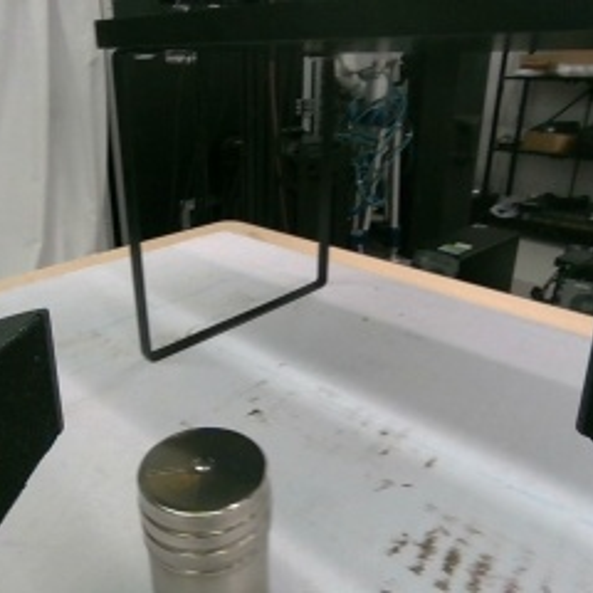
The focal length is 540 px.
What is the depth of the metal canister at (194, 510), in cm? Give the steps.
Physical span: about 3.7 cm
Edges: (142, 510), (268, 510)
Span in the image = 268 - 142 = 126 px
Depth = focal length * physical span / span in the image = 540 * 3.7 / 126 = 15.9 cm
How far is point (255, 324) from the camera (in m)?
0.430
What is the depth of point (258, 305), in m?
0.468
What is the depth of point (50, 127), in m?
1.684
